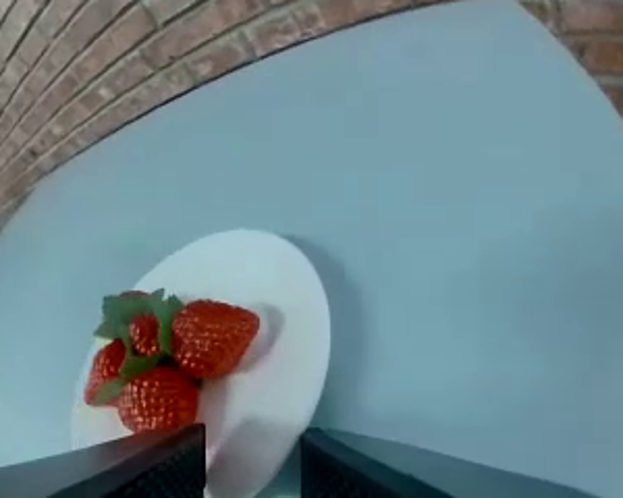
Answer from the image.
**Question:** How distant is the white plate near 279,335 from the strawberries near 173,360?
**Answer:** Around 4.6 cm.

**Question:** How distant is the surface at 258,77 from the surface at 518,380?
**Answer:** Around 41.5 cm.

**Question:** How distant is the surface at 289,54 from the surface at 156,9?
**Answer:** Around 22.7 cm.

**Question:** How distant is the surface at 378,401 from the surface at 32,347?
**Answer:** Around 29.8 cm.

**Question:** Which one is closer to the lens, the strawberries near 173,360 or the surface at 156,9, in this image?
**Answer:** Pretty sure it's the strawberries near 173,360.

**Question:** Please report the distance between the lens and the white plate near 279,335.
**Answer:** Maybe 13.0 cm.

